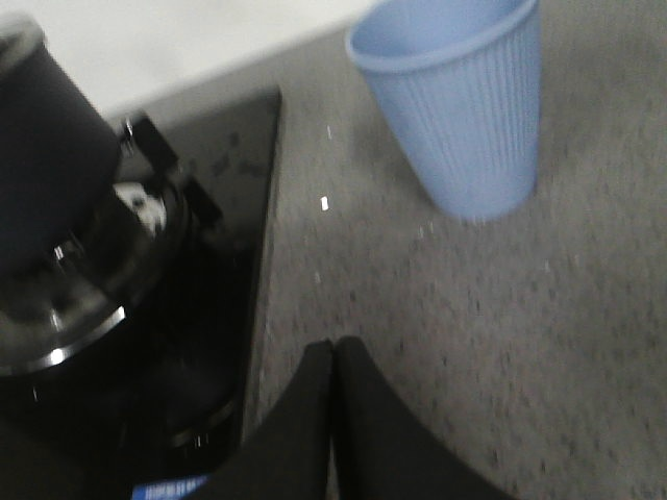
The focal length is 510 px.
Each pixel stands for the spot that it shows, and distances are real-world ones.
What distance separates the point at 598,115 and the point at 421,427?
0.879 ft

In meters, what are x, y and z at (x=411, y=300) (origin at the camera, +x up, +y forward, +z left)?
(-0.030, 0.250, -0.036)

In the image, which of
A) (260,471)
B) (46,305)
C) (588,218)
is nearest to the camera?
(260,471)

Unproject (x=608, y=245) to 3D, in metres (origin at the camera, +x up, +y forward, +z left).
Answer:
(-0.003, 0.230, -0.121)

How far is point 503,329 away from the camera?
0.222m

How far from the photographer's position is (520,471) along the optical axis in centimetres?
18.3

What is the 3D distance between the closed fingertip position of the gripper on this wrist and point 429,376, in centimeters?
11.3

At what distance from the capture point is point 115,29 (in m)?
0.514

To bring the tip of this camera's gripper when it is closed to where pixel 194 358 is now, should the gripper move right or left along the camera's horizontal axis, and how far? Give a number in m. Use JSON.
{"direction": "left", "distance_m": 0.076}

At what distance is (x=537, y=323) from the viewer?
0.714 feet

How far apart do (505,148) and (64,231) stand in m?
0.235

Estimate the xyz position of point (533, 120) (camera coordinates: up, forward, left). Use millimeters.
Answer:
(53, 230, -88)

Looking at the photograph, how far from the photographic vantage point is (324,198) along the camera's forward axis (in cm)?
33.1

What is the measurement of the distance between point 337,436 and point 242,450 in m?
0.031

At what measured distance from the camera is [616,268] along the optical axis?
0.725ft

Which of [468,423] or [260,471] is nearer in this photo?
[260,471]

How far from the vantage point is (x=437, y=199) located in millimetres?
271

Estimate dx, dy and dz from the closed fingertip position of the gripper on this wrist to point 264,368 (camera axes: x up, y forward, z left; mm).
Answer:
(-33, 139, 37)

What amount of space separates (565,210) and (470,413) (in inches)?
4.42

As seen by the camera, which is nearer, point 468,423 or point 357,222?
point 468,423

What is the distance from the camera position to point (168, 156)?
0.394m

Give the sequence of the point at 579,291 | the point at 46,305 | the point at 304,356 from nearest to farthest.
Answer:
the point at 304,356 → the point at 579,291 → the point at 46,305

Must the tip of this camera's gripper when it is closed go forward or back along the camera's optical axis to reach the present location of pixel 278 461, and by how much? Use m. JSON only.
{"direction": "back", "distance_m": 0.049}

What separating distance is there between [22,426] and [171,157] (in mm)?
206

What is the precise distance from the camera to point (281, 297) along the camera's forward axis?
28.5cm

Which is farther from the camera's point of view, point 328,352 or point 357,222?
point 357,222

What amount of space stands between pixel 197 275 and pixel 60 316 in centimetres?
9.0
